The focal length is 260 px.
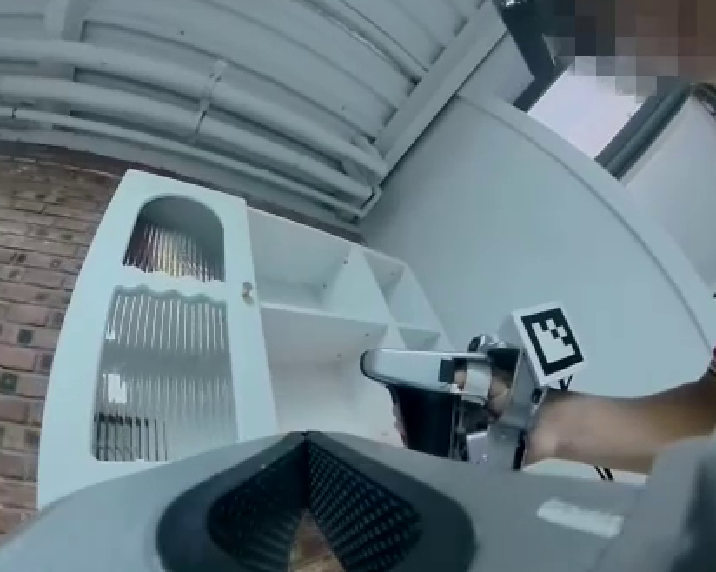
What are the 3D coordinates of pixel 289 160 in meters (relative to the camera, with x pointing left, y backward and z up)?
(0.303, -1.159, 0.599)

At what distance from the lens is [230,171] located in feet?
3.773

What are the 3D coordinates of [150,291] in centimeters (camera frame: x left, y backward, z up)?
(31.2, -32.0, -0.3)

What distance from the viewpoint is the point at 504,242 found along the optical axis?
3.844ft

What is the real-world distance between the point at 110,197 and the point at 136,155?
0.341m

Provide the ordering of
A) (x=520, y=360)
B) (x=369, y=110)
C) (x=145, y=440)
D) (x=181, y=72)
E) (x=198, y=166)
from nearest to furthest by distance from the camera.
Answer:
(x=520, y=360) < (x=145, y=440) < (x=181, y=72) < (x=198, y=166) < (x=369, y=110)

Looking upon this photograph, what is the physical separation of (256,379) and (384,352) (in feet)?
0.759

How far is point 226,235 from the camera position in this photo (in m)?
0.506

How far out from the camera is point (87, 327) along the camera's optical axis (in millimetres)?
224

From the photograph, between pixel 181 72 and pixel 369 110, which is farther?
pixel 369 110

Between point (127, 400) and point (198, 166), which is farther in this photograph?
point (198, 166)

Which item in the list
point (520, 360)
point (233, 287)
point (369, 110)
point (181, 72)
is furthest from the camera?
point (369, 110)

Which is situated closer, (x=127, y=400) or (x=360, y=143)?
(x=127, y=400)

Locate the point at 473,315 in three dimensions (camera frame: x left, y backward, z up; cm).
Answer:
(-54.2, -122.4, -13.1)

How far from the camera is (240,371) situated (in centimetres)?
34.6

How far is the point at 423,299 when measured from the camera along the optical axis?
3.316 ft

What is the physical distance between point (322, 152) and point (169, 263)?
1377 mm

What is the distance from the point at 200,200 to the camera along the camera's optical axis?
1.712ft

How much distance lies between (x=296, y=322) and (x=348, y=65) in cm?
148.7

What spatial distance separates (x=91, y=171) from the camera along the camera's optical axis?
684 mm

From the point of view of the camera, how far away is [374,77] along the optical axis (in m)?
1.355

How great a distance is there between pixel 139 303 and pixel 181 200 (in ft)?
0.971

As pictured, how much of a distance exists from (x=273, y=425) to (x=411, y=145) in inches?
69.89
